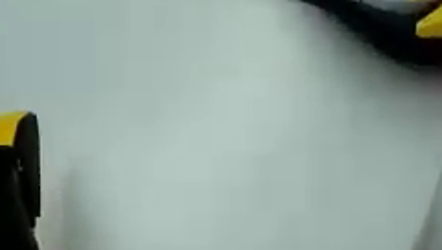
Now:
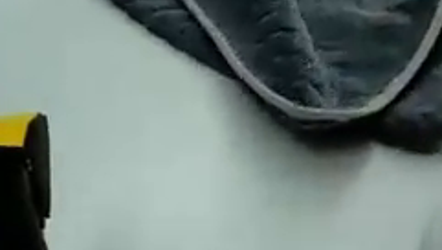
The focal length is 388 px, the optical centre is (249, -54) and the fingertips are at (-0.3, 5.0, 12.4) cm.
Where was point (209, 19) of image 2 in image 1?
out of view
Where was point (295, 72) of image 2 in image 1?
out of view
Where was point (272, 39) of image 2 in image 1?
out of view
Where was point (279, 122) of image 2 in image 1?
[367, 39]
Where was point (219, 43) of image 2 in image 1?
out of view
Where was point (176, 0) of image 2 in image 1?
out of view
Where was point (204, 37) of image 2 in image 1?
out of view
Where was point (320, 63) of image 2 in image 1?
out of view
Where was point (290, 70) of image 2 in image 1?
out of view
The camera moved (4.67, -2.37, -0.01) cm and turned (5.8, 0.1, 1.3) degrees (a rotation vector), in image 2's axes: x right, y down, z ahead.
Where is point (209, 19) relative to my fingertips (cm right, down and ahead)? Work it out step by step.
Match in image 1: out of view, so can't triangulate
Estimated depth ~ 25.1 cm
Right of the camera = (x - centre x) * depth / focal length = (209 - 249) * 25.1 / 388 = -2.6 cm
Down from the camera = (y - centre y) * depth / focal length = (19 - (-54)) * 25.1 / 388 = 4.7 cm
From the fingertips = (right, down, depth) - fingertips = (-2.6, 4.7, 25.1) - (-0.3, 5.0, 12.4) = (-2.3, -0.3, 12.7) cm
Between the fingers? no
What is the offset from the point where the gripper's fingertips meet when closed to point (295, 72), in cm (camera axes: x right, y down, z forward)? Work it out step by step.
Match in image 1: out of view, so can't triangulate
Estimated depth ~ 19.0 cm
Right of the camera ~ 2.3 cm
Down from the camera ~ 6.4 cm
From the fingertips = (right, down, depth) - fingertips = (2.3, 6.4, 19.0) - (-0.3, 5.0, 12.4) = (2.6, 1.4, 6.6) cm
Between the fingers? no
